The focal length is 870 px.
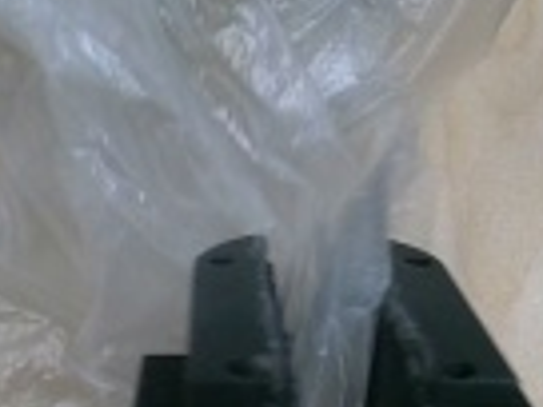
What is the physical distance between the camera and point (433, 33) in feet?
0.48

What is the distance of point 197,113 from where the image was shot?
0.384ft

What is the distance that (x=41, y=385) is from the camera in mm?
98

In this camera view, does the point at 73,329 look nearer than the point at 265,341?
No

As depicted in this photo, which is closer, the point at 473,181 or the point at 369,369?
the point at 369,369

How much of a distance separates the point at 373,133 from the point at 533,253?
0.04 metres

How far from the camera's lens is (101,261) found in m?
0.11

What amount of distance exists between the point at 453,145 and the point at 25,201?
73 millimetres

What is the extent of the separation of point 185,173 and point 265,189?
1.1 centimetres

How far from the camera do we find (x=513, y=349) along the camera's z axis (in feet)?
0.43

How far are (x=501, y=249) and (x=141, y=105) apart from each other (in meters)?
0.06

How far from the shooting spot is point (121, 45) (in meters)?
0.12

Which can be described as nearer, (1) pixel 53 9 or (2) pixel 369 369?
(2) pixel 369 369

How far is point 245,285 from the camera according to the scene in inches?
3.53

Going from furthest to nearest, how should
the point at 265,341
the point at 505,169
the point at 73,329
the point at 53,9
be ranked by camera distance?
1. the point at 505,169
2. the point at 53,9
3. the point at 73,329
4. the point at 265,341

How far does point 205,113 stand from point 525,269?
0.06m

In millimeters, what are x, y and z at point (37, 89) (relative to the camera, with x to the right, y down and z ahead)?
(-32, -16, 119)

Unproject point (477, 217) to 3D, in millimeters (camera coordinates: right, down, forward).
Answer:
(33, 2, 142)

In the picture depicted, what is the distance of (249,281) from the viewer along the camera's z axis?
90mm

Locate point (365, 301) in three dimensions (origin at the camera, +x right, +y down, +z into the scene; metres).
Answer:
(0.010, 0.010, 0.091)

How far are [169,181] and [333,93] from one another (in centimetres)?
2.8

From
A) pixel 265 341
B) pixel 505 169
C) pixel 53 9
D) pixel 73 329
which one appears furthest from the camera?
pixel 505 169

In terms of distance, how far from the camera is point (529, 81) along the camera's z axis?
0.516 feet
